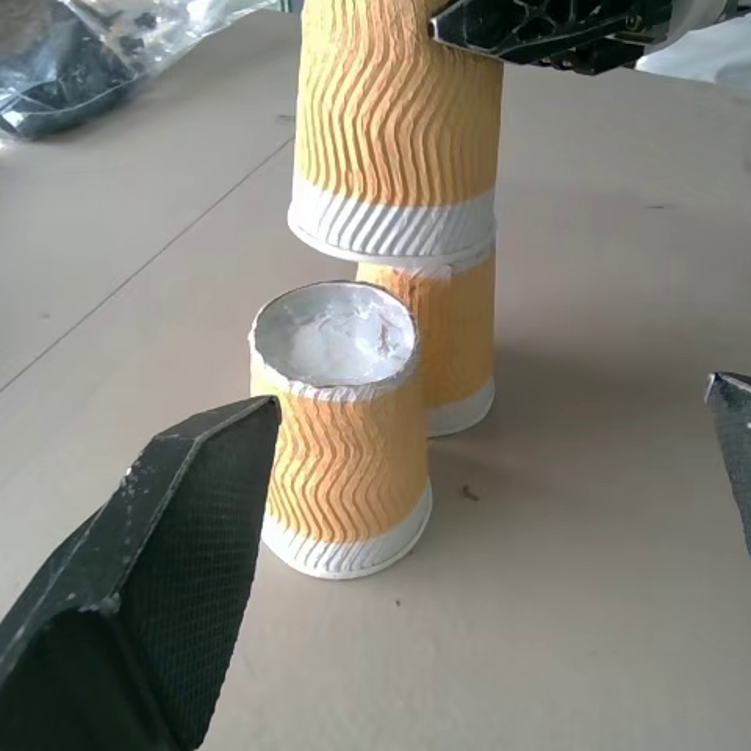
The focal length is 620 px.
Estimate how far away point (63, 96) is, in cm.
43.5
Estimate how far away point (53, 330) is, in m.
0.300
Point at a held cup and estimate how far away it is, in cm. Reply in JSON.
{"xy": [393, 140], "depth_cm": 18.0}
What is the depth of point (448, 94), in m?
0.178
